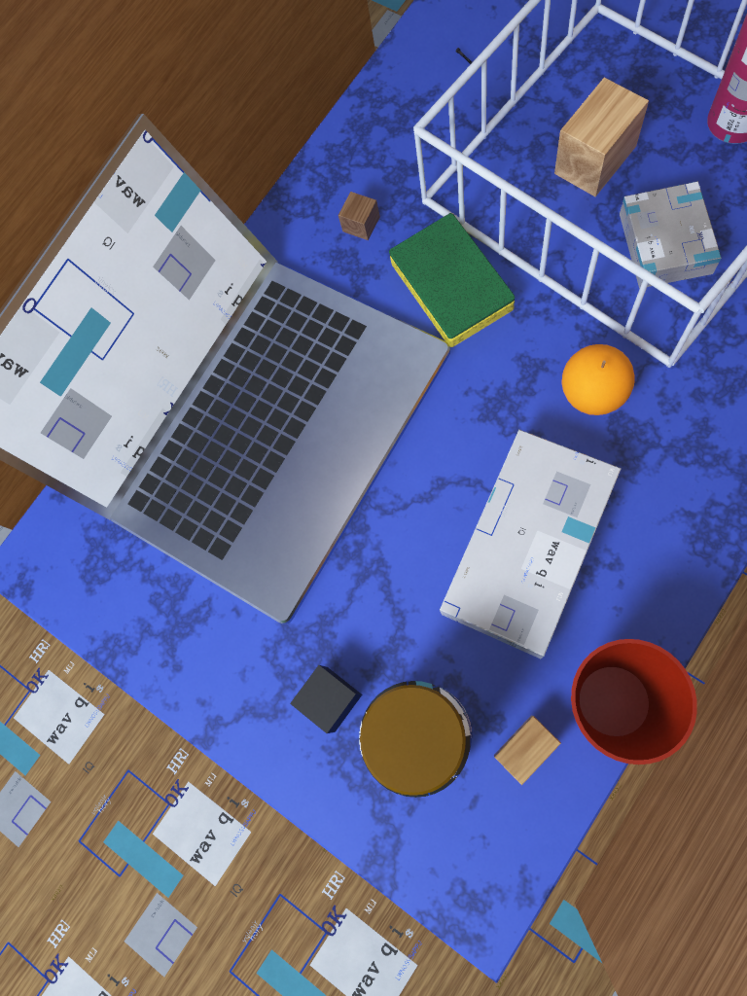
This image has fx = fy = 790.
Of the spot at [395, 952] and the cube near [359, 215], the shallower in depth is the cube near [359, 215].
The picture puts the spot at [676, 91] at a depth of 804 mm.
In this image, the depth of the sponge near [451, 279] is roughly 756 mm.
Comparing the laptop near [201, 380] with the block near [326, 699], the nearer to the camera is the block.
